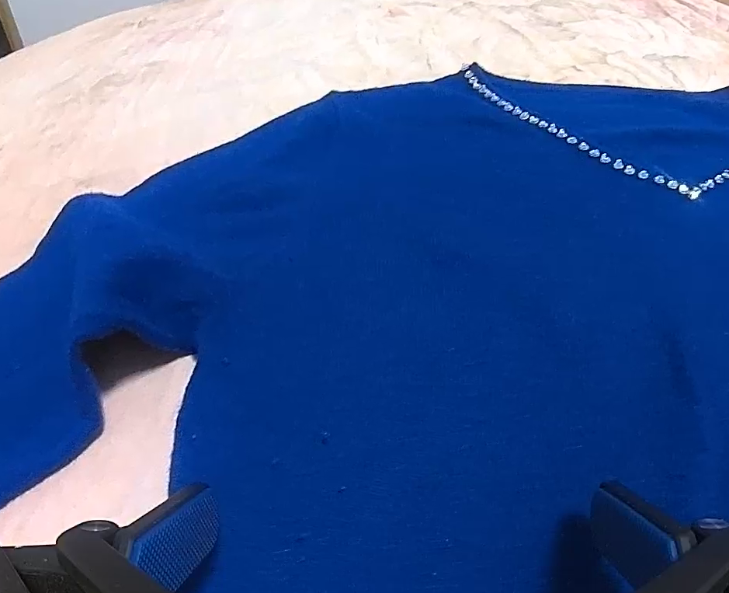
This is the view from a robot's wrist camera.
Estimate the camera's range to the pink bedspread seen at (178,64). Use a full sentence. Answer: The distance from the camera to the pink bedspread seen at (178,64) is 41.8 cm.
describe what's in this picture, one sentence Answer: A blue long-sleeved V-neck top with sparkly trim along its neckline is laid out on a pale pink patterned cloth, with two gripper fingers at the bottom of the view.
How far does the camera sit from the bright blue V-neck sweater seen at (452,315)? Use a full sentence. Answer: Looking through the camera, the bright blue V-neck sweater seen at (452,315) is about 19.7 cm away.
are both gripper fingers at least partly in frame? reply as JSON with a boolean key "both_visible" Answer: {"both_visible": true}
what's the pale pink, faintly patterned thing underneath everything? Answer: It looks like a bedspread or sheet.
